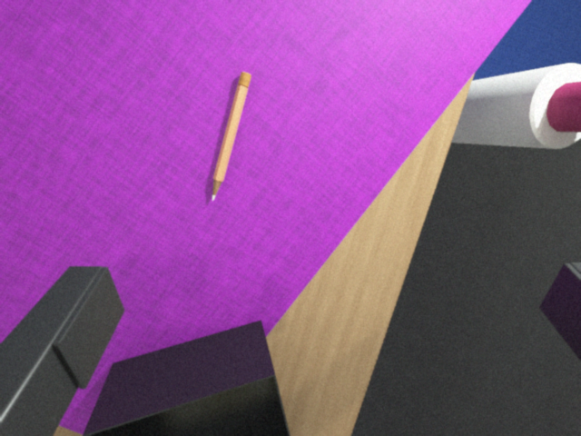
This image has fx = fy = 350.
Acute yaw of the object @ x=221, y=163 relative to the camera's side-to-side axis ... 73°
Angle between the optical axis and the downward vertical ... 19°
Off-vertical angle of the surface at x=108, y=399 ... 0°
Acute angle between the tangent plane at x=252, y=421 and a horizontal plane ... 0°
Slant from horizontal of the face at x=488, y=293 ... 90°
